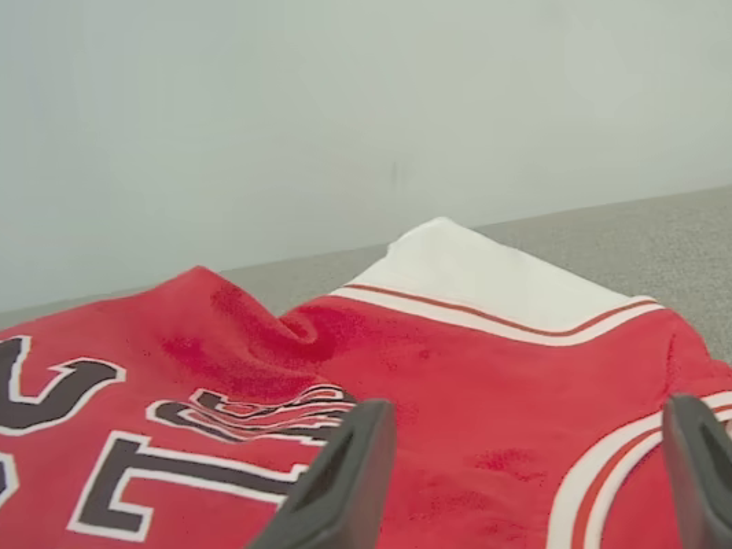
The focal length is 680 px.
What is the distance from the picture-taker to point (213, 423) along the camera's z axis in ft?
0.752

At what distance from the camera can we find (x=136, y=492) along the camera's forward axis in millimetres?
200

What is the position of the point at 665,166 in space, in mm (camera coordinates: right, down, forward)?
(257, -99, 565)

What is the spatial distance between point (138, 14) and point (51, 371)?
1.462 ft

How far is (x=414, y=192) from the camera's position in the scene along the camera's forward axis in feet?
2.065

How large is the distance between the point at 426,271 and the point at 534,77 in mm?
299

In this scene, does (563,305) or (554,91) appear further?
(554,91)

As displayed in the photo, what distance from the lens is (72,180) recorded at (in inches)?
27.53

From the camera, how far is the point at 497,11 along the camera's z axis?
1.812 feet

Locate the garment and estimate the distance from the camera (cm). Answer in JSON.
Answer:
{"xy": [154, 501], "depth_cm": 19.7}

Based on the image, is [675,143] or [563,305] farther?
[675,143]

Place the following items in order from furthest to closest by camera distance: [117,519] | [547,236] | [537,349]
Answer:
[547,236], [537,349], [117,519]

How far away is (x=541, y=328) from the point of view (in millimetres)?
288

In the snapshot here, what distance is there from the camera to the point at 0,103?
0.683 meters

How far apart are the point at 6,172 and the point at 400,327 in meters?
0.529

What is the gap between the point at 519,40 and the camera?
0.557 meters

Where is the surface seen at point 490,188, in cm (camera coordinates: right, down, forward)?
(11.1, -7.7, 61.0)

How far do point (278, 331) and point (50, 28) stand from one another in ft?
1.508
